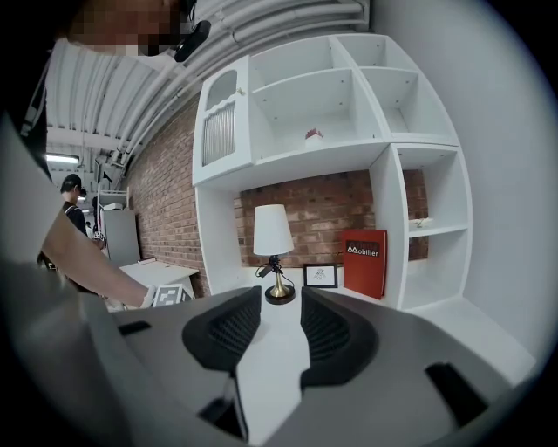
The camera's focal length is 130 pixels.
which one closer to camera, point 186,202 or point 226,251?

point 226,251

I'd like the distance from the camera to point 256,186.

about 66.4 centimeters

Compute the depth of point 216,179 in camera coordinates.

about 47.1 centimeters

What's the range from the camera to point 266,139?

about 50.2 centimeters

